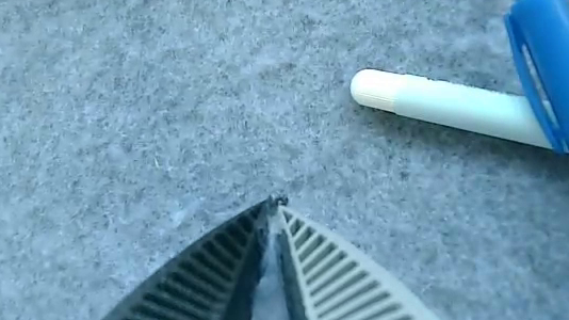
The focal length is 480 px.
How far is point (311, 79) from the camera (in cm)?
16.0
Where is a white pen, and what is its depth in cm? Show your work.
Pixel: (437, 106)
Edges: (351, 82), (537, 123)
Size in pixels = √((537 - 351)² + (123 - 82)²) = 190 px
Physical size ≈ 5.1 cm
Depth = focal length · physical size / size in pixels = 480 · 5.1 / 190 = 12.9 cm
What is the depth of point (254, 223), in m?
0.128
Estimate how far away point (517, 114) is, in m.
0.125
